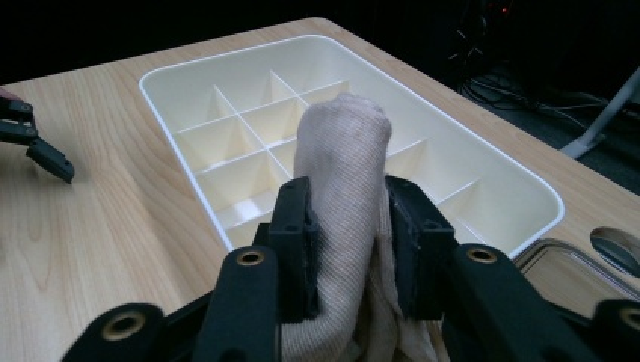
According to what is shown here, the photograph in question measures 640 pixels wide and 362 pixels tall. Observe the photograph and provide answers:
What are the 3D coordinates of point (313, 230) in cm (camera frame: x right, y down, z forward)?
(-0.1, 1.2, 7.8)

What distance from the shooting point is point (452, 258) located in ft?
0.222

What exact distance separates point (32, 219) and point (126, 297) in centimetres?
11.9

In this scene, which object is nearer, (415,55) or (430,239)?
(430,239)

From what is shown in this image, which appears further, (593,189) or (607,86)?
(607,86)

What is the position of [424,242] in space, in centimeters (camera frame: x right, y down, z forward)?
(2.3, 1.3, 7.1)

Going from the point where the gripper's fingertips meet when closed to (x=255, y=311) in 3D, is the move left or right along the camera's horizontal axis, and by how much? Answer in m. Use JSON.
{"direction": "left", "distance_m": 0.019}

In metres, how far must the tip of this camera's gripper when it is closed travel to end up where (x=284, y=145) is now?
0.173

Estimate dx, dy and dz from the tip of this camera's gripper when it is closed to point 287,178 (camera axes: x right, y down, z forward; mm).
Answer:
(-33, -8, 141)

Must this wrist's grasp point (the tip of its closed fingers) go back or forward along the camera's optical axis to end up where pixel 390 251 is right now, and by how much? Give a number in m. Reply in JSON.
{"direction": "back", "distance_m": 0.026}

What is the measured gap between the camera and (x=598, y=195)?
1.074 feet

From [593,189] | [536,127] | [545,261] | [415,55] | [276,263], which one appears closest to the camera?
[276,263]

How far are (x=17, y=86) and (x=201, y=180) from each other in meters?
0.342

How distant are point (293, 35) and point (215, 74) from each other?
25.9cm

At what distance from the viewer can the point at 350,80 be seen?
13.60 inches

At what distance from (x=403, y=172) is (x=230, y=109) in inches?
6.84

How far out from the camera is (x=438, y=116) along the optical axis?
10.60 inches

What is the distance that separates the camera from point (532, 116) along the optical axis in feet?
5.648

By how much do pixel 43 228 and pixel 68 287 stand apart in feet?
0.220

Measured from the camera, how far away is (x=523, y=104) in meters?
1.790

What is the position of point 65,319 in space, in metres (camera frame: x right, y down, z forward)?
(-0.168, 0.091, 0.215)

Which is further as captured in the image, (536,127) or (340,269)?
(536,127)

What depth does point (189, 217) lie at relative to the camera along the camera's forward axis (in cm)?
27.6

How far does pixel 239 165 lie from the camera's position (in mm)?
261

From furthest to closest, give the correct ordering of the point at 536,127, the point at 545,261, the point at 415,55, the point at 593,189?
the point at 536,127 → the point at 415,55 → the point at 593,189 → the point at 545,261

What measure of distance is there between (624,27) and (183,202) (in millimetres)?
2115

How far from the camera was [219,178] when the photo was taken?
258 millimetres
